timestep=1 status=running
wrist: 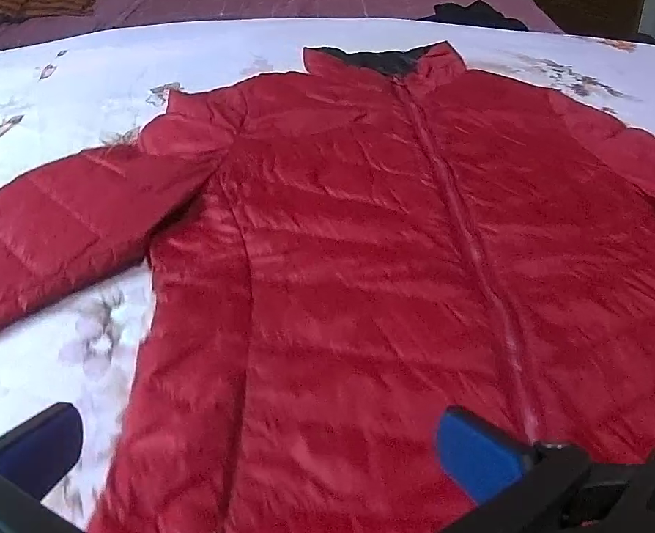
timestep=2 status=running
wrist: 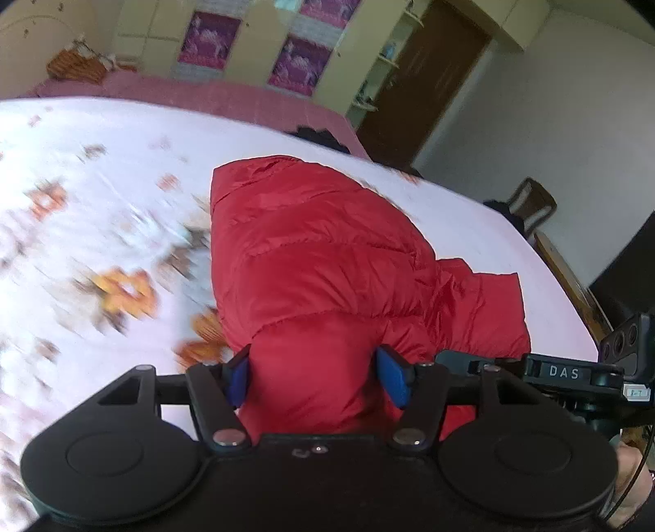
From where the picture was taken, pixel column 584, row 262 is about 1602 millimetres away.
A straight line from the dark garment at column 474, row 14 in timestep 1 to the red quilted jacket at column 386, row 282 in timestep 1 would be 1184 millimetres long.
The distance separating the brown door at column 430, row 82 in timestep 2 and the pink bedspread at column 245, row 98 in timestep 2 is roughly 2226 millimetres.
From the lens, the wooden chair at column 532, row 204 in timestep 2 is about 1980 millimetres away.
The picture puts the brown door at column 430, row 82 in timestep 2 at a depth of 2594 millimetres.
